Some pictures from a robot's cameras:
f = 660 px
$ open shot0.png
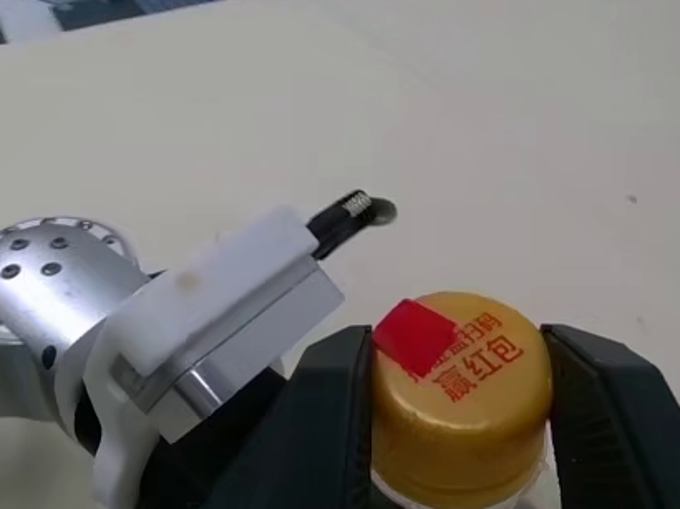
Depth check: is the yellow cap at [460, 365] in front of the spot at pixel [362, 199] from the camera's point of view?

Yes

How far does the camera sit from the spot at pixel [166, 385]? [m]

About 0.136 m

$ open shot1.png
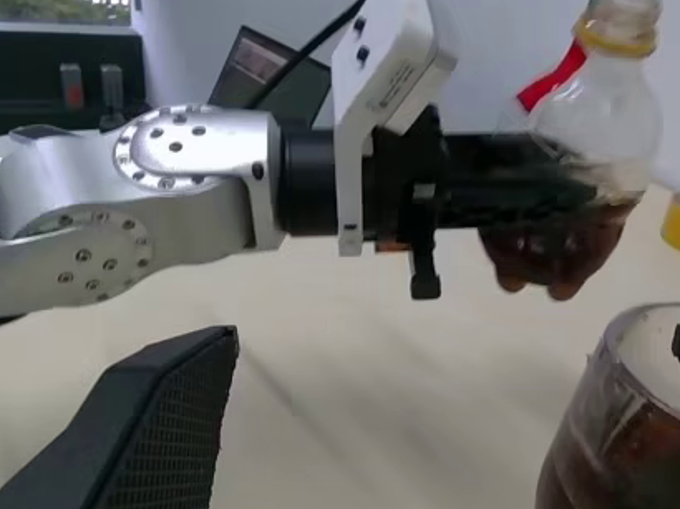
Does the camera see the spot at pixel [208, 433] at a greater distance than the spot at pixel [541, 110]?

No

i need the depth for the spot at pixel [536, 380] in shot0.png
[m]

About 0.090 m

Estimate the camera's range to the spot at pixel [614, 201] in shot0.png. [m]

About 0.407 m

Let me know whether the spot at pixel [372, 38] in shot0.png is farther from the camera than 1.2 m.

No

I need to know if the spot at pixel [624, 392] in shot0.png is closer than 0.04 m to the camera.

No

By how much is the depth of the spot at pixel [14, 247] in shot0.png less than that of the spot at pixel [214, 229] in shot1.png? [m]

0.054 m

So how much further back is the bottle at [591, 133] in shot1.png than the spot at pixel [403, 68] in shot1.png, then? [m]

About 0.039 m

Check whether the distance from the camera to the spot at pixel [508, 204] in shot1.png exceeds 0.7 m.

No

